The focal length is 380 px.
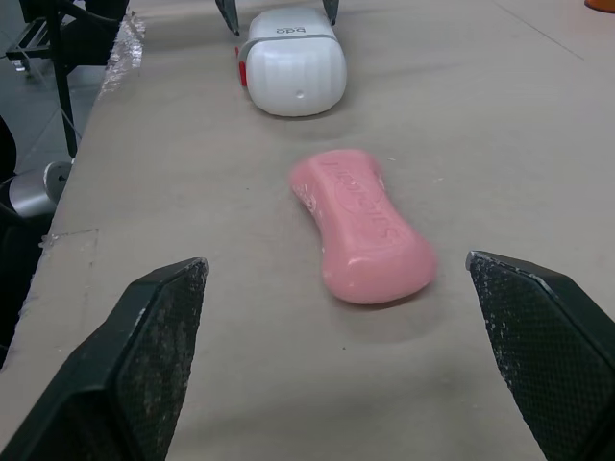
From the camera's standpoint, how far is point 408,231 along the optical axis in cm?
15.3

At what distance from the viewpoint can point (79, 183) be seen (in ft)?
0.708

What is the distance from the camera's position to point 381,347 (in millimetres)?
141

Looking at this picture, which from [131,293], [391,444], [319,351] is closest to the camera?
[131,293]

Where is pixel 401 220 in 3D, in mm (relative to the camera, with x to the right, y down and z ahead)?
(38, -5, 157)

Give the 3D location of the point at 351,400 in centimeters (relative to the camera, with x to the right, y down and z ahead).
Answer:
(1.4, 5.7, 12.7)

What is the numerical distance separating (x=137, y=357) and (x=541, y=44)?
0.399 m

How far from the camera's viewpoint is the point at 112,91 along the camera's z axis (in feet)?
0.958

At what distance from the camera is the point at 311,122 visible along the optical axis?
0.252 meters

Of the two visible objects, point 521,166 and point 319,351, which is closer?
point 319,351

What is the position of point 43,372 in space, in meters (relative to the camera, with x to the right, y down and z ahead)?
(-0.099, 0.052, 0.140)

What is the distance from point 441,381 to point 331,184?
3.57 inches

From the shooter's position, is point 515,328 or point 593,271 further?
point 593,271

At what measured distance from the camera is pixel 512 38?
339 millimetres

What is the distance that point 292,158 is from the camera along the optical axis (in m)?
0.225

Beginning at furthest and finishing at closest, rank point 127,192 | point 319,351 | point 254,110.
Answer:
1. point 254,110
2. point 127,192
3. point 319,351

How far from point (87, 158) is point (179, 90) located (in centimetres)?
9.4

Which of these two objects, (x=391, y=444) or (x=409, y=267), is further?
(x=409, y=267)

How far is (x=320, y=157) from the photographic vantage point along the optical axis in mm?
186

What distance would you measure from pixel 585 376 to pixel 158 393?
0.071 meters

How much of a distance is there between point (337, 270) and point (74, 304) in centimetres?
11.3

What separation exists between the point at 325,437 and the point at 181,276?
7.4 centimetres

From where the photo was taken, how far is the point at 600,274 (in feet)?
0.525
